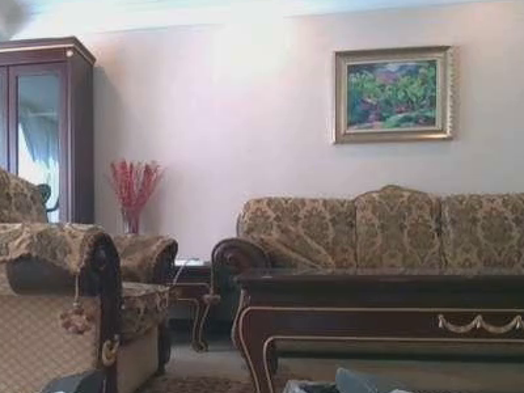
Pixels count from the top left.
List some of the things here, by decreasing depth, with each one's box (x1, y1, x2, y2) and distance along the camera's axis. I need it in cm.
framed painting: [334, 46, 456, 143], 357.7 cm
beige cushion: [354, 185, 441, 270], 329.9 cm
wooden side table: [170, 261, 220, 351], 299.0 cm
beige cushion: [237, 196, 355, 269], 298.1 cm
beige cushion: [121, 282, 170, 343], 186.7 cm

